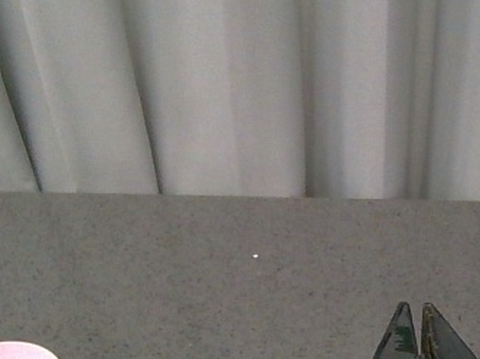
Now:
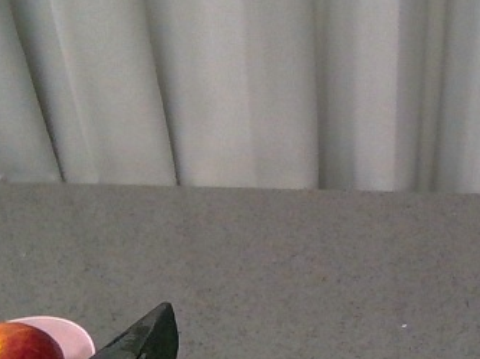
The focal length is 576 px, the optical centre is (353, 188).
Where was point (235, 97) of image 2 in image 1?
[218, 103]
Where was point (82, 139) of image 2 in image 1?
[59, 146]
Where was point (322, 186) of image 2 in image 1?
[309, 194]
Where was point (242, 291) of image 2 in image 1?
[225, 308]
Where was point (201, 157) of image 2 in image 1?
[183, 165]
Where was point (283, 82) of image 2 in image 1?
[267, 88]
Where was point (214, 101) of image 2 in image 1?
[195, 107]
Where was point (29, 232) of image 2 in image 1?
[3, 246]
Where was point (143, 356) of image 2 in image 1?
on the gripper
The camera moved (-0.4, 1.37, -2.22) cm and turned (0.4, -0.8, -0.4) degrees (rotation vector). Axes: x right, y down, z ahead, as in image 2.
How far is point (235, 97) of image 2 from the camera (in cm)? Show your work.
Same point in image 1: (218, 103)
Lens distortion: small
Without the rotation = (218, 103) rotated by (-0.4, 0.8, 0.4) degrees = (227, 106)
Shift in y = 106 - 97 = 9 px, too small to triangulate
Depth by eye ≈ 64.3 cm
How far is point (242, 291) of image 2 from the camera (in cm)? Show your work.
Same point in image 1: (225, 308)
Lens distortion: small
Without the rotation = (225, 308) rotated by (-0.4, 0.8, 0.4) degrees = (232, 311)
Shift in y = 311 - 291 = 20 px
Pixels from centre = 311 - 188 = 123 px
Depth = (focal length × move down - pixels from centre × move ahead) / shift = (576 × 1.37 - 123 × (-2.22)) / 20 = (789.12 - (-273.06)) / 20 = 1062.18 / 20 = 53.1 cm
